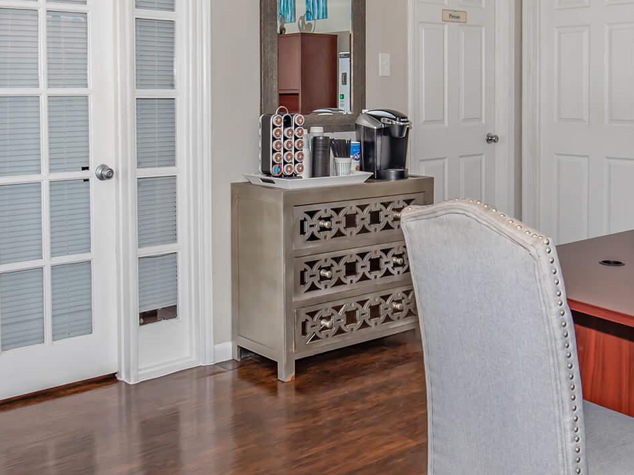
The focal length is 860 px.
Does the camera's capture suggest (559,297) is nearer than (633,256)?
Yes

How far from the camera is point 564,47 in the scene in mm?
5236

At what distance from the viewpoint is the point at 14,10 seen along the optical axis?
335 centimetres

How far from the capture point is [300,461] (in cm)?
301

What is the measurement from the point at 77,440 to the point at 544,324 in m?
2.12

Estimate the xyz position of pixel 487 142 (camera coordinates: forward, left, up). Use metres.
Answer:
(5.27, -1.05, 0.59)

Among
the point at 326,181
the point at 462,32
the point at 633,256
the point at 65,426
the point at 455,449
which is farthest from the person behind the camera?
the point at 462,32

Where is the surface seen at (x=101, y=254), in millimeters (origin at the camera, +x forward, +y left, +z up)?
(3724, 937, -69)

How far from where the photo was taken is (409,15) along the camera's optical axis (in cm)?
465

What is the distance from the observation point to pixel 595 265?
241 cm

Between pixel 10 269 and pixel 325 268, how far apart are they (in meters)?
1.36

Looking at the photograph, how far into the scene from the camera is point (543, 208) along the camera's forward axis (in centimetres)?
545

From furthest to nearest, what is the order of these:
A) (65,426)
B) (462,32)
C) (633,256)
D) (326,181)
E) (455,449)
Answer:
1. (462,32)
2. (326,181)
3. (65,426)
4. (633,256)
5. (455,449)

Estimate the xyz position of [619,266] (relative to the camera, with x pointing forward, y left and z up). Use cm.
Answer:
(240, -83, -8)

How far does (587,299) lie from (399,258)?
218 centimetres

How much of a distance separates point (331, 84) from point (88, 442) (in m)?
2.13

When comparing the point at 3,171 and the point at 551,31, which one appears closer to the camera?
the point at 3,171

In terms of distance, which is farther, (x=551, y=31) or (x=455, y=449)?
(x=551, y=31)

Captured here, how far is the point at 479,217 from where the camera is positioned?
164cm

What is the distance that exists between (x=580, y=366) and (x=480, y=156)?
9.55 ft

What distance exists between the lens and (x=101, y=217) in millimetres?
3694

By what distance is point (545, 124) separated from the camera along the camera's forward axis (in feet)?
17.7

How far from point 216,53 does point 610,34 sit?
2.51 meters
